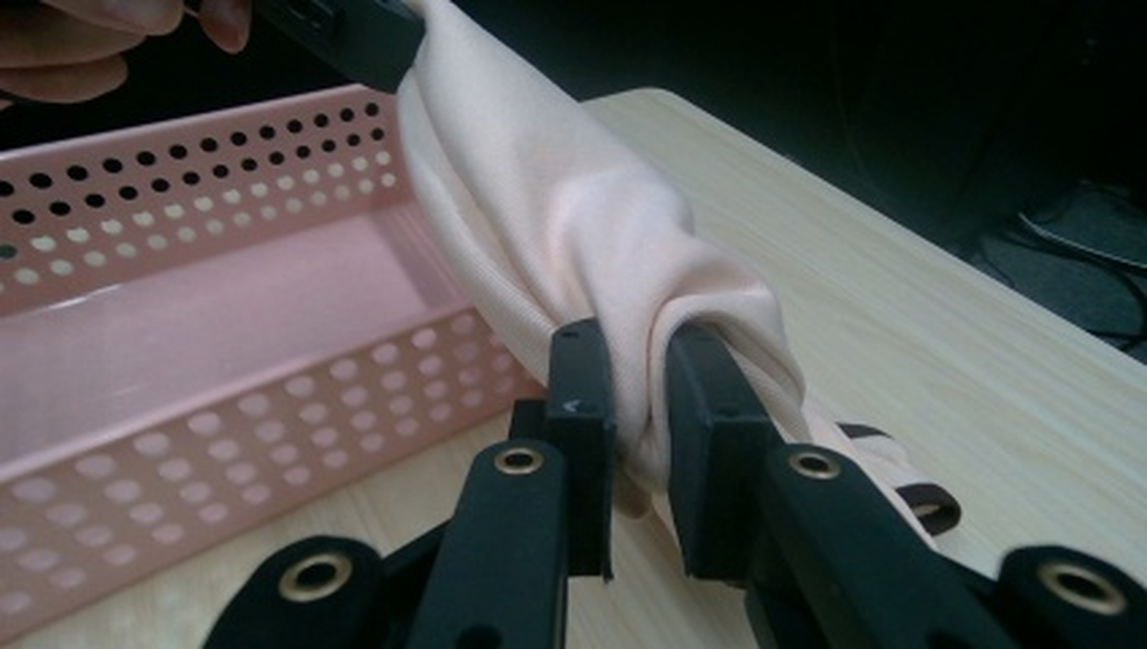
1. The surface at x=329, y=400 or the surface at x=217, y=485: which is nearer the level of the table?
The one that's lower is the surface at x=217, y=485.
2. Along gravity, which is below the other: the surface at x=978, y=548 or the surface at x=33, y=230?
The one that's lower is the surface at x=978, y=548.
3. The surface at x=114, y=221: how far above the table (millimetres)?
Measured up from the table, the surface at x=114, y=221 is at 41 millimetres.
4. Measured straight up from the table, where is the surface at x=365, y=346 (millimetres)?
Relative to the table, the height of the surface at x=365, y=346 is 78 millimetres.
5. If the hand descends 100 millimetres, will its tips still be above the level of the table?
yes
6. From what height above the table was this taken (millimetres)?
The camera is 227 millimetres above the table.
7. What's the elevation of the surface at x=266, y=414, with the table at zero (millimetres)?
The surface at x=266, y=414 is 64 millimetres above the table.
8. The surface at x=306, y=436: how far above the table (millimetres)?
Relative to the table, the height of the surface at x=306, y=436 is 43 millimetres.
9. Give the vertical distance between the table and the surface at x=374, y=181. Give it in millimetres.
The surface at x=374, y=181 is 26 millimetres above the table.
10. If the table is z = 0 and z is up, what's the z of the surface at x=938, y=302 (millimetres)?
The surface at x=938, y=302 is 0 millimetres above the table.
